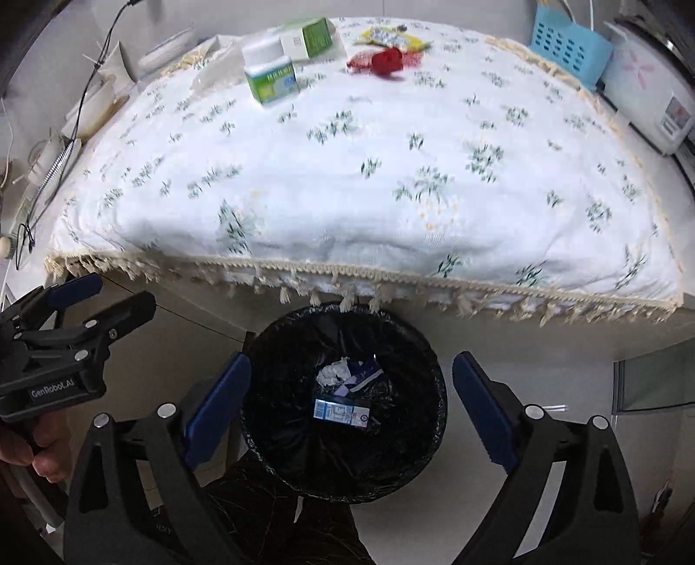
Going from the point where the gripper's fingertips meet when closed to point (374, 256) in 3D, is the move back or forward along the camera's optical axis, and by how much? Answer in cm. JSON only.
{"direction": "forward", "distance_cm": 4.0}

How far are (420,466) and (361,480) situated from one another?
3.39 inches

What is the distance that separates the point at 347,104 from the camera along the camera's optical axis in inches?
7.85

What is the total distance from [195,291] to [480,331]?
0.934m

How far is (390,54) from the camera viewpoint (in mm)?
210

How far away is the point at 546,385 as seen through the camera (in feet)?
2.669

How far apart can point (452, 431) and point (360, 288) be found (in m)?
0.899

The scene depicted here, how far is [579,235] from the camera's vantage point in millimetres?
138

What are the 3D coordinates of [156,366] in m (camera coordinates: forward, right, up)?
(0.467, -0.451, -0.189)

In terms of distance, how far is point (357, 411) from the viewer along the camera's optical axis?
0.480 m

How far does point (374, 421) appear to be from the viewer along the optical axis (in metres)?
0.482

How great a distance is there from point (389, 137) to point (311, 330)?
292mm

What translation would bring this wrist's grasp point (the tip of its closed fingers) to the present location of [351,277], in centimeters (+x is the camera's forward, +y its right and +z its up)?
(6.5, -0.3, 4.1)

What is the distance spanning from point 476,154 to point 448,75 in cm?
15.0

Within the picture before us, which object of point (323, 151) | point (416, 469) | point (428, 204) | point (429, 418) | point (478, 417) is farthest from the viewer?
point (429, 418)

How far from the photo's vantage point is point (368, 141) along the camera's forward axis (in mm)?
178

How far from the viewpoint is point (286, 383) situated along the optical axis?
42.4 centimetres

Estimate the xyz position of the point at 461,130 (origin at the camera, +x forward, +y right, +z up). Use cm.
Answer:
(17.9, 8.8, 12.4)

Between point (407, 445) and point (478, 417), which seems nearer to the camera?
point (478, 417)

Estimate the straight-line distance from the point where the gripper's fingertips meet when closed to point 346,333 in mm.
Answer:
302

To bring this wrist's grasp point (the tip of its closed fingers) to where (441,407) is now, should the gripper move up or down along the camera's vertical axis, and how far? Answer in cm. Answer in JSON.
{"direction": "down", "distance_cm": 11.9}

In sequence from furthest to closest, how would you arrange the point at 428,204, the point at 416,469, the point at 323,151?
the point at 416,469 → the point at 323,151 → the point at 428,204

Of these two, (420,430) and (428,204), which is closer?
(428,204)

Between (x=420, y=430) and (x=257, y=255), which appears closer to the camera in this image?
(x=257, y=255)

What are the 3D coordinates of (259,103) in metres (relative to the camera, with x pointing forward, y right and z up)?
(0.210, -0.093, 0.178)

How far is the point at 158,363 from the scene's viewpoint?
473mm

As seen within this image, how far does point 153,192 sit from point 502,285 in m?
0.297
